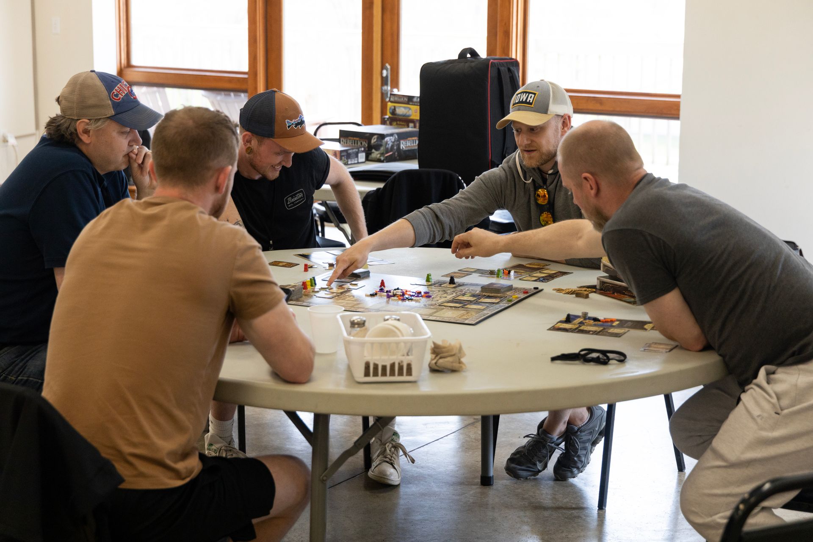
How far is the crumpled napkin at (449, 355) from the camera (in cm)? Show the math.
Endpoints: (430, 355), (465, 355)
True span ≈ 10.7 cm
Span in the image = 465 - 430 = 35 px
Focal length ≈ 1820 px
Distance from the camera = focal length · true span / span in the image = 1820 · 10.7 / 35 = 556.4 cm
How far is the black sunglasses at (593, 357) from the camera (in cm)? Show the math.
Endpoints: (553, 356), (624, 361)
True span ≈ 22.2 cm
Span in the image = √((624 - 553)² + (361 - 356)²) = 71 px
Distance from the camera = focal length · true span / span in the image = 1820 · 22.2 / 71 = 569.1 cm
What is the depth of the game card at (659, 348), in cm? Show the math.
Endpoints: (643, 345), (675, 348)
True span ≈ 10.3 cm
Span in the image = √((675 - 643)² + (348 - 345)²) = 32 px
Distance from the camera = focal length · true span / span in the image = 1820 · 10.3 / 32 = 585.8 cm
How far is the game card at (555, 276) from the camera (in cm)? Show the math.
Endpoints: (538, 281), (569, 272)
True span ≈ 11.6 cm
Span in the image = √((569 - 538)² + (281 - 272)²) = 32 px
Distance from the camera = focal length · true span / span in the image = 1820 · 11.6 / 32 = 659.8 cm
